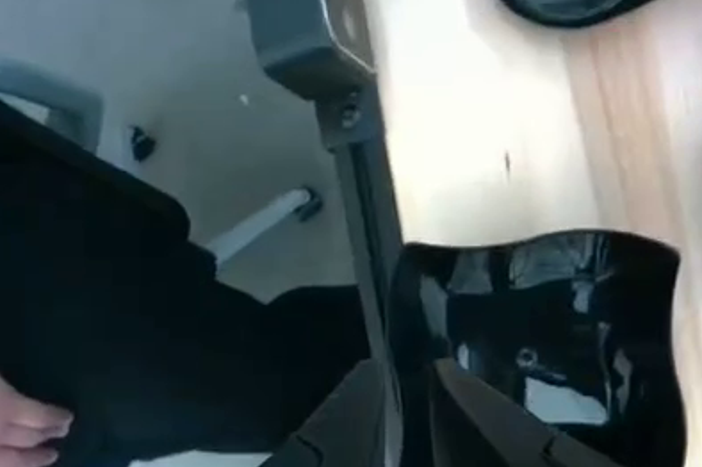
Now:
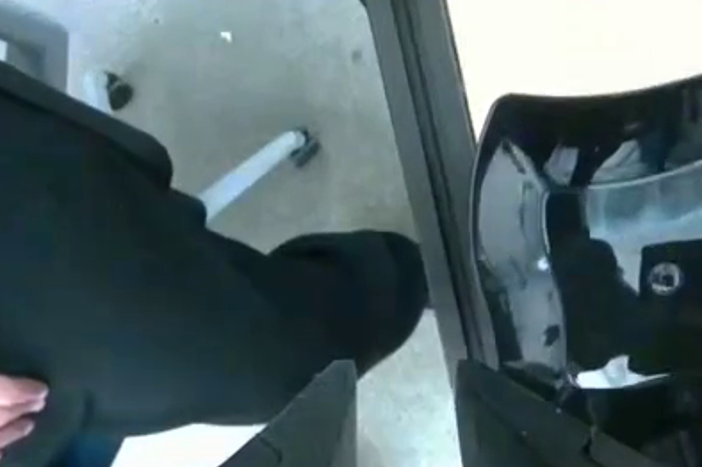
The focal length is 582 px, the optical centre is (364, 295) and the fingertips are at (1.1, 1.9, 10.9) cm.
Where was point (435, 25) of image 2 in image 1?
[379, 181]
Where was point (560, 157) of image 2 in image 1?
[457, 277]
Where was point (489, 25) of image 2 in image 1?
[414, 183]
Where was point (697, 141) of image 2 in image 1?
[537, 274]
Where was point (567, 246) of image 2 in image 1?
[461, 334]
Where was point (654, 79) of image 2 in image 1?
[505, 237]
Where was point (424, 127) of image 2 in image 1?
[372, 240]
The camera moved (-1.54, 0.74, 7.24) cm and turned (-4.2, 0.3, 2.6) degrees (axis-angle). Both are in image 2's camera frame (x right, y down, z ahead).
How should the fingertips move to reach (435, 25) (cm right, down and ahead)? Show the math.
Match in image 1: (379, 181)
Lens distortion: small
With the camera's turn undone = (379, 181) rotated by (4.2, -0.3, -2.6) degrees = (370, 135)
Shift in y = 135 − 25 = 110 px
Pixels from centre = 135 − 295 = -160 px
Depth = (focal length × move down − pixels from centre × move ahead) ÷ shift = (582 × 0.74 − (-160) × 7.24) ÷ 110 = (430.68 − (-1158.4)) ÷ 110 = 1589.08 ÷ 110 = 14.4 cm
Right of the camera = (x − centre x) × depth ÷ focal length = (435 − 364) × 14.4 ÷ 582 = 1.8 cm
Down from the camera = (y − centre y) × depth ÷ focal length = (25 − 295) × 14.4 ÷ 582 = -6.7 cm
From the fingertips = (right, down, depth) − fingertips = (1.8, -6.7, 14.4) − (1.1, 1.9, 10.9) = (0.7, -8.6, 3.5) cm
Is that point where the fingertips would close? no
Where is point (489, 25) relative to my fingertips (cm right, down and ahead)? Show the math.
Match in image 1: (414, 183)
Lens distortion: small
With the camera's turn undone = (414, 183) rotated by (4.2, -0.3, -2.6) degrees = (406, 136)
Shift in y = 136 − 25 = 111 px
Pixels from centre = 136 − 295 = -159 px
Depth = (focal length × move down − pixels from centre × move ahead) ÷ shift = (582 × 0.74 − (-159) × 7.24) ÷ 111 = (430.68 − (-1151.16)) ÷ 111 = 1581.84 ÷ 111 = 14.3 cm
Right of the camera = (x − centre x) × depth ÷ focal length = (489 − 364) × 14.3 ÷ 582 = 3.1 cm
Down from the camera = (y − centre y) × depth ÷ focal length = (25 − 295) × 14.3 ÷ 582 = -6.6 cm
From the fingertips = (right, down, depth) − fingertips = (3.1, -6.6, 14.3) − (1.1, 1.9, 10.9) = (2.0, -8.5, 3.4) cm
Is that point where the fingertips would close? no
